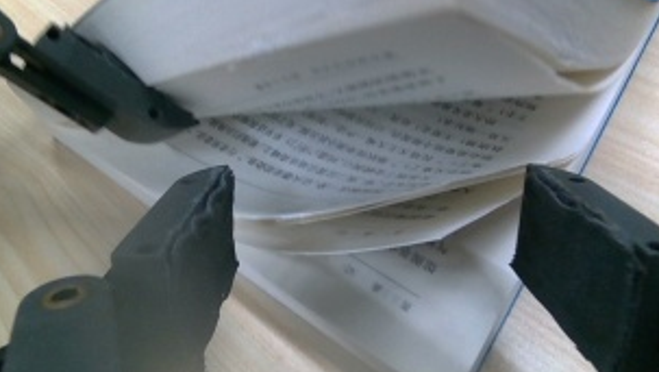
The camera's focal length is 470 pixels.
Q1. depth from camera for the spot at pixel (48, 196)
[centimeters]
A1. Approximately 17cm

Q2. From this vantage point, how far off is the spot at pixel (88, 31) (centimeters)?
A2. Approximately 12cm

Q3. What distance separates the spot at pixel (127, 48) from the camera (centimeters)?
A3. Approximately 12cm

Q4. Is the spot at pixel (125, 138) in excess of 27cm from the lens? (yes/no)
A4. No

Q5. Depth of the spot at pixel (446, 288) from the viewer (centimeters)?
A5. Approximately 14cm

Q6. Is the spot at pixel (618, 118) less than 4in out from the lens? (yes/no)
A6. No

